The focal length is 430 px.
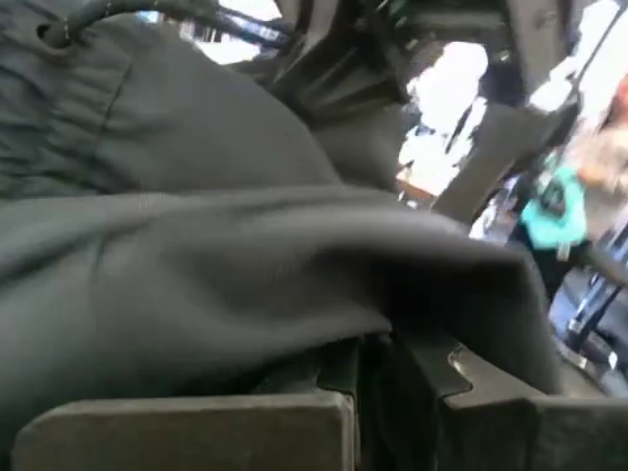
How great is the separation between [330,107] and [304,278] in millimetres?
141

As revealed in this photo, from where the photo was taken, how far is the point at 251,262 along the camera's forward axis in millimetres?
71

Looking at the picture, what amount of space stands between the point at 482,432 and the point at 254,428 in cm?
2.5

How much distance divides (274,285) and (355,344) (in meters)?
0.02

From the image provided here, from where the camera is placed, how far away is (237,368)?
0.07 m

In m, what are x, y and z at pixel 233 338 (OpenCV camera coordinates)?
(-0.013, 0.017, 0.069)

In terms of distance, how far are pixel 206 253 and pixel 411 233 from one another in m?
0.04

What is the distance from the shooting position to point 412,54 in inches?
7.13

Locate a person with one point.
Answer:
(620, 131)

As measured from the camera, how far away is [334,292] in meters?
0.08

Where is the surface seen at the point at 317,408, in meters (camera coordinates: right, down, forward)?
(0.000, 0.014, 0.035)

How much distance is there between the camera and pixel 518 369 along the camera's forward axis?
0.258ft

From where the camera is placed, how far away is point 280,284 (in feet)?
0.24

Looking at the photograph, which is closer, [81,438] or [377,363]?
[81,438]

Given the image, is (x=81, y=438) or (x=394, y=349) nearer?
(x=81, y=438)

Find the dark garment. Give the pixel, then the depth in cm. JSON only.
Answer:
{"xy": [339, 329], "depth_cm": 7.5}

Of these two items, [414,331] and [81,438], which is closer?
[81,438]

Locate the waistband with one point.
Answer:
(26,92)

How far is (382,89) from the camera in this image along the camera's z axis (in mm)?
197

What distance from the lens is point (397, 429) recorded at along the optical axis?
79mm
